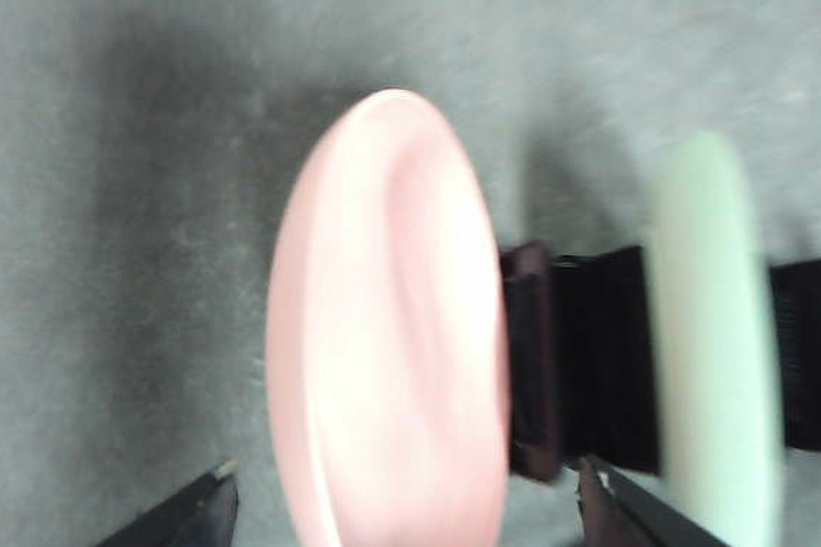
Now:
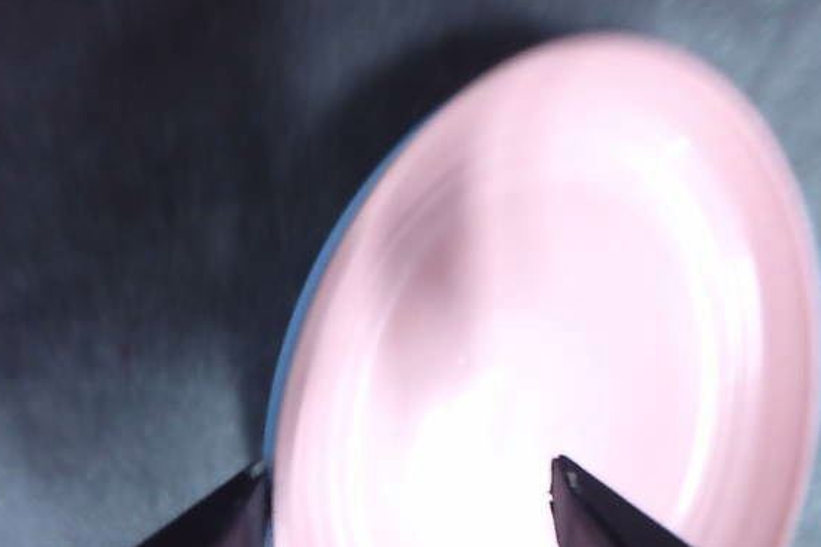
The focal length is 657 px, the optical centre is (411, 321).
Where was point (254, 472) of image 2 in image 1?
on the gripper
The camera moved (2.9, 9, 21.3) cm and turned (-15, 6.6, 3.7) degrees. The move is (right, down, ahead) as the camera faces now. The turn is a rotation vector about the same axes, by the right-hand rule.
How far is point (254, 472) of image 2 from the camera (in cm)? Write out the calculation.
Match in image 1: it moves with the camera, so can't triangulate
Estimated depth: about 11.6 cm
